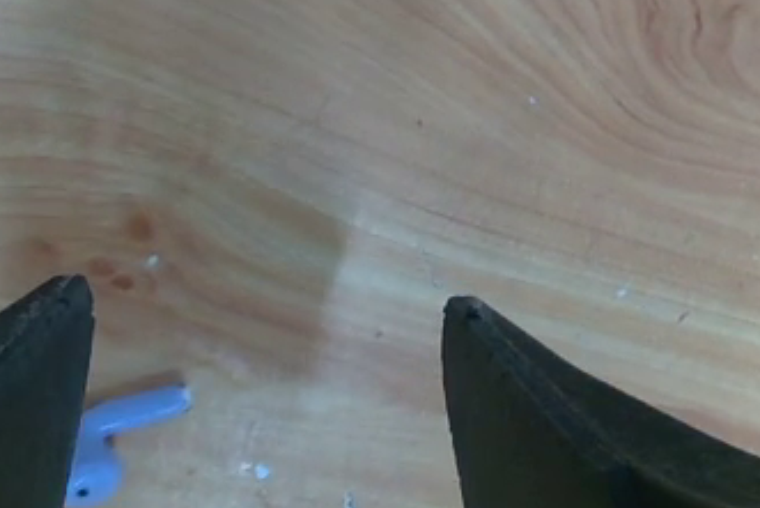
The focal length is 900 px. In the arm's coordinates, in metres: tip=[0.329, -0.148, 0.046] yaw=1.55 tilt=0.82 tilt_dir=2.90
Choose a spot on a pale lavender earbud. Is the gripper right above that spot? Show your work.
Pale lavender earbud: at (95, 486)
Going straight down, the gripper lands at: (225, 275)
Gap right in the image ≈ -0.026 m
Gap up in the image ≈ -0.041 m
Image right, in the arm's axes = (cos(yaw), sin(yaw)) = (cos(1.55), sin(1.55)) = (0.021, 1.000)
Image up, in the arm's axes = (-sin(yaw), cos(yaw)) = (-1.000, 0.021)
Move = gap right × image right + gap up × image up = -0.026 × (0.021, 1.000) + (-0.041) × (-1.000, 0.021) = (0.040, -0.027) m
Target = tip + move = (0.329, -0.148) + (0.040, -0.027) = (0.369, -0.175) m
Distance to move = √(0.040² + (-0.027)²) = 0.048 m
Lined up (within 0.02 m)? 0.048 ≥ 0.02, so no
